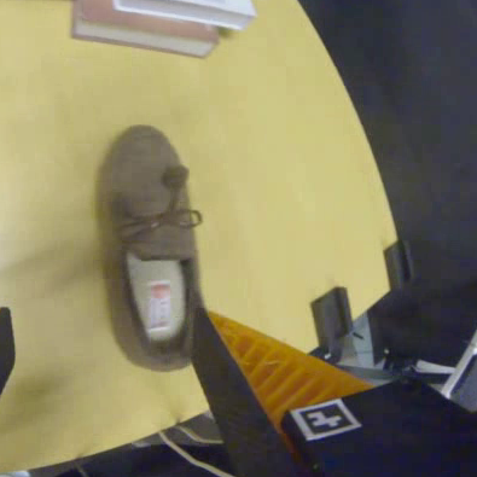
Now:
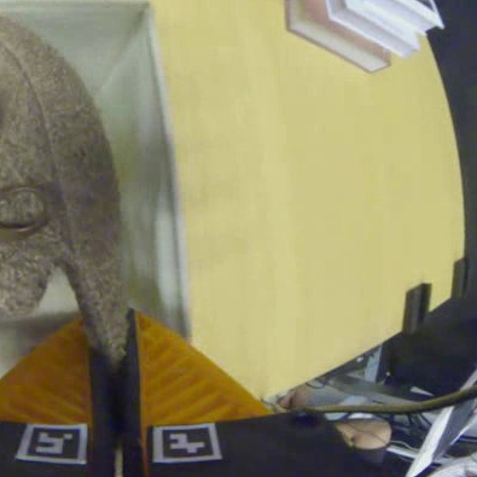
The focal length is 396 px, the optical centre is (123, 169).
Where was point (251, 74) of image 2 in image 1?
[19, 100]
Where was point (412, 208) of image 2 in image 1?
[294, 205]
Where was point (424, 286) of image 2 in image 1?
[337, 291]
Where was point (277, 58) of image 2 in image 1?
[55, 73]
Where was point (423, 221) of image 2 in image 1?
[316, 216]
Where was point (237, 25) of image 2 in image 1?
[2, 50]
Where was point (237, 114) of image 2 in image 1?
[0, 150]
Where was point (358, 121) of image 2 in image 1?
[184, 119]
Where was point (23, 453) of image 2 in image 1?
on the gripper
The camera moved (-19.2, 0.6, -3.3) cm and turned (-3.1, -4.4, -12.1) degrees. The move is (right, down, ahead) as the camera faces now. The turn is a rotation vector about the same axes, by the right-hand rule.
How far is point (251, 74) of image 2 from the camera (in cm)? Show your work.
In image 1: (19, 100)
Lens distortion: too large to triangulate
Estimated depth: about 40.5 cm
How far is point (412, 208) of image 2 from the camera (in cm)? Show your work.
In image 1: (294, 205)
Lens distortion: too large to triangulate
Estimated depth: about 45.7 cm
